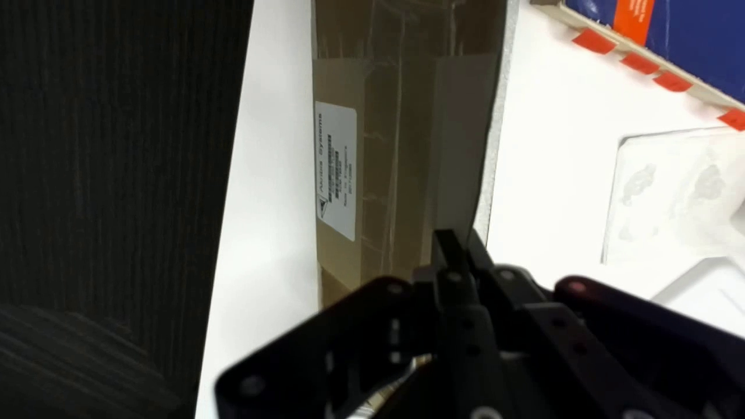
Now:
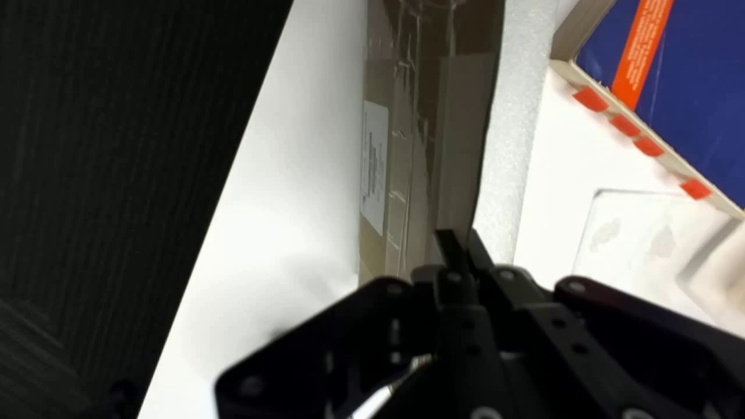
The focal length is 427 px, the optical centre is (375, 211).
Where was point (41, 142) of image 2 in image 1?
[93, 172]
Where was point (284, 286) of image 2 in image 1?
[307, 283]
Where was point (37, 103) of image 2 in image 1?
[83, 136]
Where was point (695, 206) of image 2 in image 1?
[742, 137]
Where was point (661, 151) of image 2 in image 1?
[688, 84]
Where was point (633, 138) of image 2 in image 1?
[653, 75]
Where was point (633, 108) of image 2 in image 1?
[644, 42]
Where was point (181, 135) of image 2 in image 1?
[215, 143]
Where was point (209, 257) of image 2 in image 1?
[230, 265]
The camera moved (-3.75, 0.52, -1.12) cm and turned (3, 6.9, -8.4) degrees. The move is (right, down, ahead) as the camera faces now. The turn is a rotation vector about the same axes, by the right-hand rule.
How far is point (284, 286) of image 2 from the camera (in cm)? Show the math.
Same point in image 1: (307, 283)
Lens distortion: small
Without the rotation = (307, 283) rotated by (-3, -6.9, 8.4) degrees = (240, 294)
Disparity in x = 240 − 284 = -44 px
Pixels from centre = 240 − 375 = -135 px
Depth = (focal length × move right − pixels from centre × move ahead) / disparity = (427 × (-3.75) − (-135) × (-1.12)) / (-44) = (-1601.25 − 151.2) / (-44) = -1752.45 / (-44) = 39.8 cm
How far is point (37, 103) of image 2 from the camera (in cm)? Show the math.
Same point in image 1: (83, 136)
Lens distortion: small
Without the rotation = (83, 136) rotated by (-3, -6.9, 8.4) degrees = (19, 104)
Disparity in x = 19 − 37 = -18 px
Pixels from centre = 19 − 375 = -356 px
Depth = (focal length × move right − pixels from centre × move ahead) / disparity = (427 × (-3.75) − (-356) × (-1.12)) / (-18) = (-1601.25 − 398.72) / (-18) = -1999.97 / (-18) = 111.1 cm
